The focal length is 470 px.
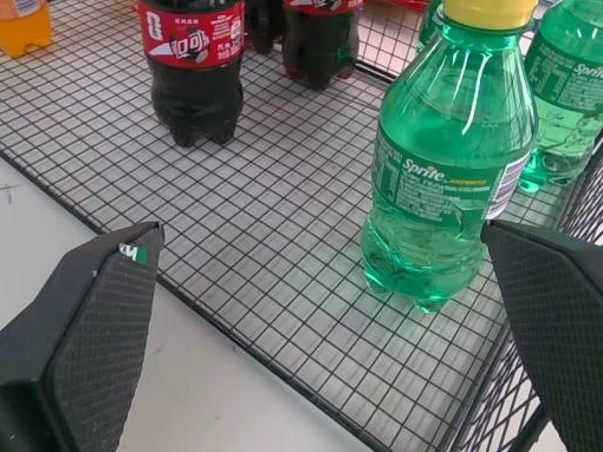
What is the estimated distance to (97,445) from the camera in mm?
67

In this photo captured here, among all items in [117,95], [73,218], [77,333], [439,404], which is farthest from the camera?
[117,95]

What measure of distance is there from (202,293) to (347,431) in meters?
0.10

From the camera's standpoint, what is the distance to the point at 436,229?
196 millimetres

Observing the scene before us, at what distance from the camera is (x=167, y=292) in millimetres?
246

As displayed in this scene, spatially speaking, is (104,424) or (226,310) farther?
(226,310)

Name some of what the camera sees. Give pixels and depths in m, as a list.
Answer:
- green bottle [451, 148]: 0.170 m

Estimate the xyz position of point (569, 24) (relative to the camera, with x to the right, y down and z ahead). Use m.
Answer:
(0.141, -0.107, 0.245)

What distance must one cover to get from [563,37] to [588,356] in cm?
23.4

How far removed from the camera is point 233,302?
0.24 metres

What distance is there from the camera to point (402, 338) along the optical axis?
0.24 m

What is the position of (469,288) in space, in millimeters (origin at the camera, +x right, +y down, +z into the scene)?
(94, 35, 266)

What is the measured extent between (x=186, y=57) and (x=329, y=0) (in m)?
0.12

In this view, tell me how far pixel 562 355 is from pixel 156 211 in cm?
24.2

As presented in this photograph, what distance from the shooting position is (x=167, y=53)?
0.847ft

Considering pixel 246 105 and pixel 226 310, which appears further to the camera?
pixel 246 105

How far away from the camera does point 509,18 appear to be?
0.485ft

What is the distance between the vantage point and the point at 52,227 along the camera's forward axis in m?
0.27
